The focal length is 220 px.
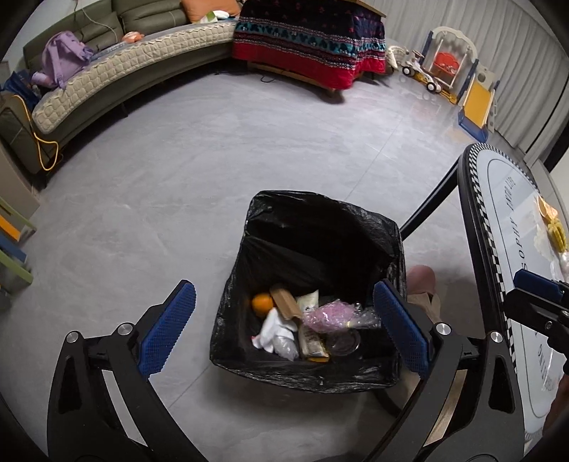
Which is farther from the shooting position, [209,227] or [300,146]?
[300,146]

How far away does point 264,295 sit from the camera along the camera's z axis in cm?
48.3

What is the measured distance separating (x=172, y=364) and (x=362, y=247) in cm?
54.2

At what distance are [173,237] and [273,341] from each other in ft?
1.394

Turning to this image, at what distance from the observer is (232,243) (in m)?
0.623

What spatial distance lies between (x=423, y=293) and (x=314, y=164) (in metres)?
0.603

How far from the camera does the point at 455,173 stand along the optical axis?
0.348 m

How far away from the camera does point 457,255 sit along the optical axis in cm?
70.8

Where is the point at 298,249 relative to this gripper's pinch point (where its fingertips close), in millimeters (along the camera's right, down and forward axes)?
(28, 15, 353)

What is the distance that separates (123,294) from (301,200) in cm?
56.9

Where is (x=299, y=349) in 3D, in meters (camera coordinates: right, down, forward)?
(0.031, 0.286, 0.457)

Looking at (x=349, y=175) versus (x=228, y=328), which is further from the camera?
(x=349, y=175)

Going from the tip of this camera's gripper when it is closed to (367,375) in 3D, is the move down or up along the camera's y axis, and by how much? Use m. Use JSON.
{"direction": "down", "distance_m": 0.228}

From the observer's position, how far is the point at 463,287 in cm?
63.4

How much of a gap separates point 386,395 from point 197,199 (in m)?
0.811

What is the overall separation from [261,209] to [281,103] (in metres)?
0.908

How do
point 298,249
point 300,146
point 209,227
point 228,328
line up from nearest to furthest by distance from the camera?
point 228,328, point 298,249, point 209,227, point 300,146

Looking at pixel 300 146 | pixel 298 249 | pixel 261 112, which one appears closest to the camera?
pixel 298 249

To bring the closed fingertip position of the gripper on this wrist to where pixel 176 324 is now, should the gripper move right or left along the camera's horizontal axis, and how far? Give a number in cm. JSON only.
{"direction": "left", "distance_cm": 5.0}

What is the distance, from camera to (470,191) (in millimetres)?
244

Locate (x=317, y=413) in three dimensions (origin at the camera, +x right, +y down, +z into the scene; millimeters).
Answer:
(78, 467, 400)

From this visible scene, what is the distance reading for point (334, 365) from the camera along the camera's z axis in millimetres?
342

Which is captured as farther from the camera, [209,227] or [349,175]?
[349,175]

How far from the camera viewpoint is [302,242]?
0.477 meters

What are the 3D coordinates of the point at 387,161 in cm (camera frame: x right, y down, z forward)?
(47.4, -30.6, 91.7)

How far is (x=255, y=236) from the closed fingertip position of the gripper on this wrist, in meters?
0.298

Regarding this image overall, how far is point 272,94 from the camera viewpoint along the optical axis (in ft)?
3.699
